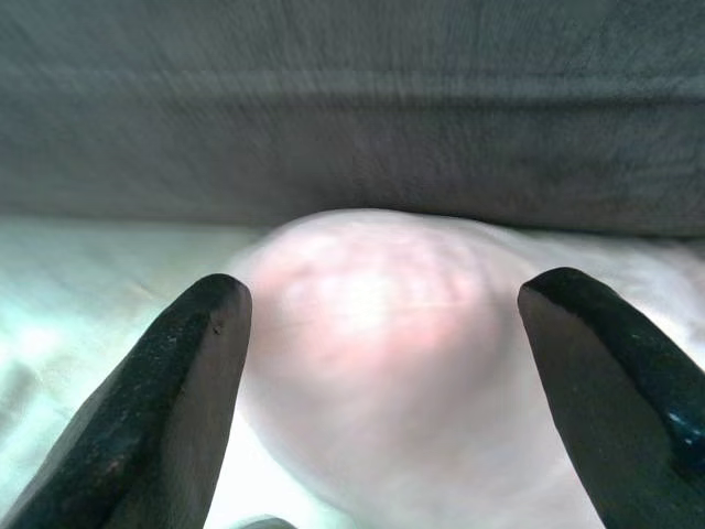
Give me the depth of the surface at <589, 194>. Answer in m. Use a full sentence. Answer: The surface at <589, 194> is at a depth of 0.144 meters.
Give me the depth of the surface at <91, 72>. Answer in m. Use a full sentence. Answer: The surface at <91, 72> is at a depth of 0.122 meters.
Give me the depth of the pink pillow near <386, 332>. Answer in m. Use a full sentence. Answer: The pink pillow near <386, 332> is at a depth of 0.111 meters.
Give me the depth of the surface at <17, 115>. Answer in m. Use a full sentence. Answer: The surface at <17, 115> is at a depth of 0.144 meters.
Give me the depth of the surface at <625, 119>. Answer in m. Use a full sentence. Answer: The surface at <625, 119> is at a depth of 0.108 meters.
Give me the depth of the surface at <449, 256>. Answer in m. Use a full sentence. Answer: The surface at <449, 256> is at a depth of 0.123 meters.
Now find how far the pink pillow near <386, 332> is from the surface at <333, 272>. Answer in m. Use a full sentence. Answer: The estimated distance from the pink pillow near <386, 332> to the surface at <333, 272> is 0.022 meters.
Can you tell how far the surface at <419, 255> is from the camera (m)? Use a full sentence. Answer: In camera coordinates, the surface at <419, 255> has a depth of 0.123 meters.
